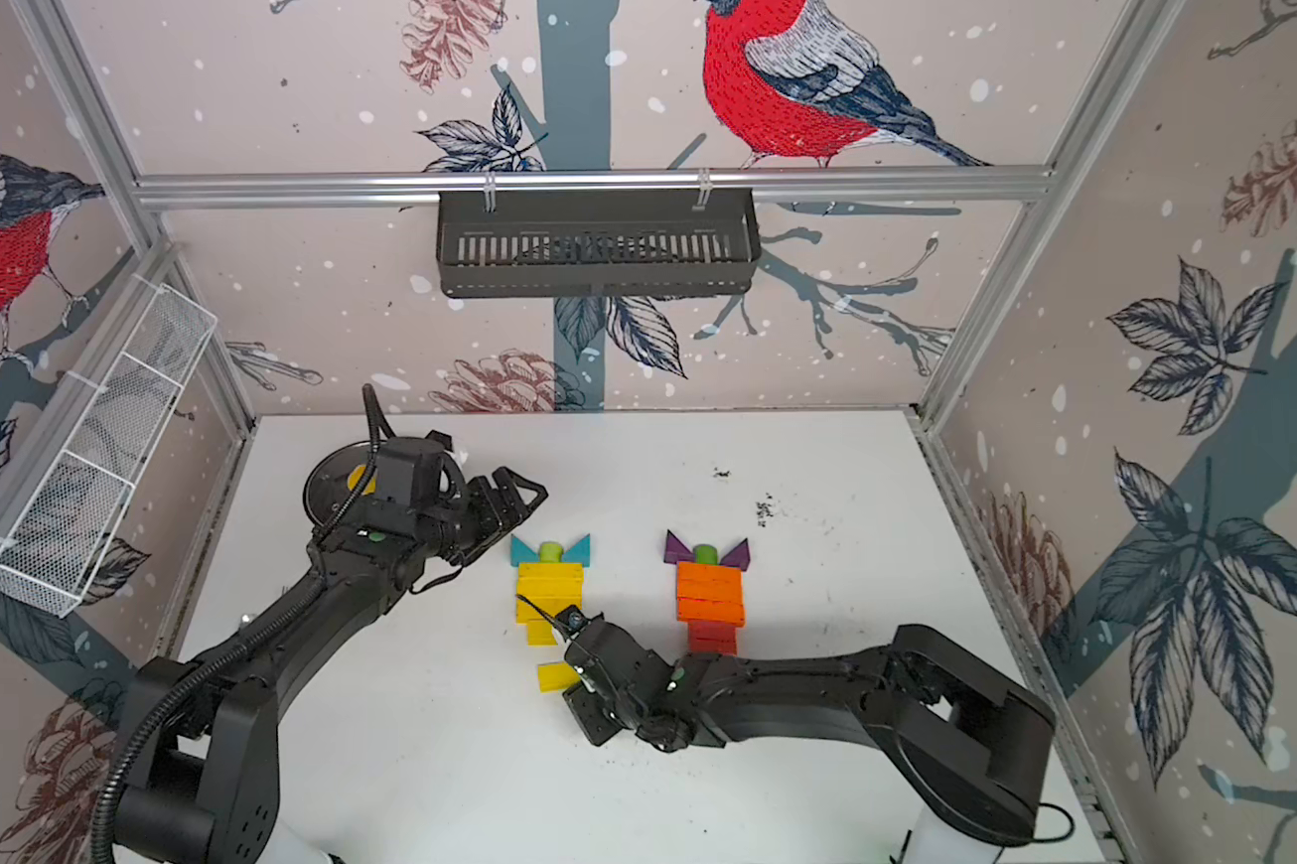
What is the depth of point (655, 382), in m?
1.231
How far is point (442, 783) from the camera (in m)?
0.866
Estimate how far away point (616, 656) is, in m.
0.704
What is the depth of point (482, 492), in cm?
77.6
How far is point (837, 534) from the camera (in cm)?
107.5
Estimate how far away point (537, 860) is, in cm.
79.6
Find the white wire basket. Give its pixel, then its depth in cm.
(79, 500), 84.3 cm
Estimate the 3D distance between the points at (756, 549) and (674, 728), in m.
0.459
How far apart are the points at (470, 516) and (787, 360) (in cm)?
68.9
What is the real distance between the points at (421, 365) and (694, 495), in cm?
49.5
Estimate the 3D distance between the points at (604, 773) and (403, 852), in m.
0.244
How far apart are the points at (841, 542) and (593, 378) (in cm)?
47.2
